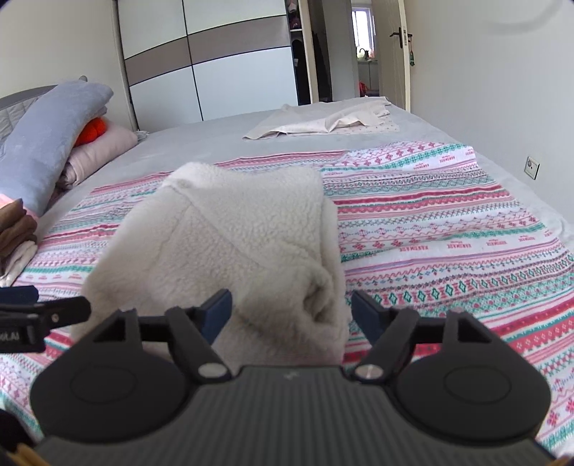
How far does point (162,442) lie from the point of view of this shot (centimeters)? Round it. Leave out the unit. 3
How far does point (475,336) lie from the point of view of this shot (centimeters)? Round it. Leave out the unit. 7
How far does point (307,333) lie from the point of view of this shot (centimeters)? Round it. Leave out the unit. 14
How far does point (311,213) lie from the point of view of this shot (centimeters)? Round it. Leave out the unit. 24
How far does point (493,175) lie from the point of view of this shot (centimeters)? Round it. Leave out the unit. 44
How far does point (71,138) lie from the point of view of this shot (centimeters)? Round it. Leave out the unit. 78
